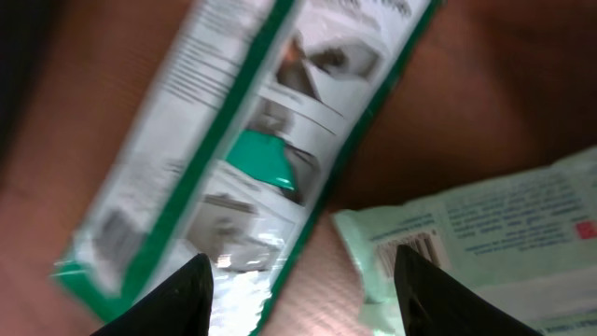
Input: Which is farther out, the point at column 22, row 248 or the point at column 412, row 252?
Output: The point at column 22, row 248
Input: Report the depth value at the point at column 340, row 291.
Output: About 148 millimetres
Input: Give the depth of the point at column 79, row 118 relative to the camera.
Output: About 233 millimetres
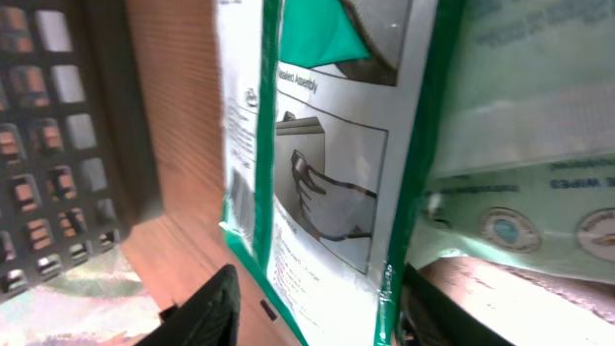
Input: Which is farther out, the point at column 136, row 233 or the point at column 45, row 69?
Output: The point at column 136, row 233
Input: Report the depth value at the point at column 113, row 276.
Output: About 714 millimetres
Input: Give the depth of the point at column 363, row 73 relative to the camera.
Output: About 79 millimetres
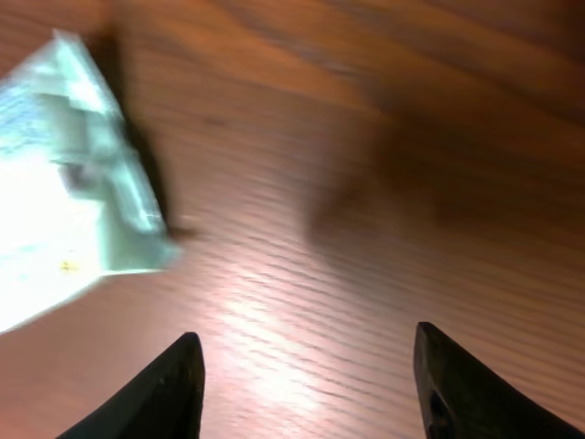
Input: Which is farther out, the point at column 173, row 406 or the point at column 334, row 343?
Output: The point at column 334, row 343
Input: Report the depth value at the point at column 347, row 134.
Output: About 128 millimetres
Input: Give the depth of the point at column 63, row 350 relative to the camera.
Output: About 169 millimetres
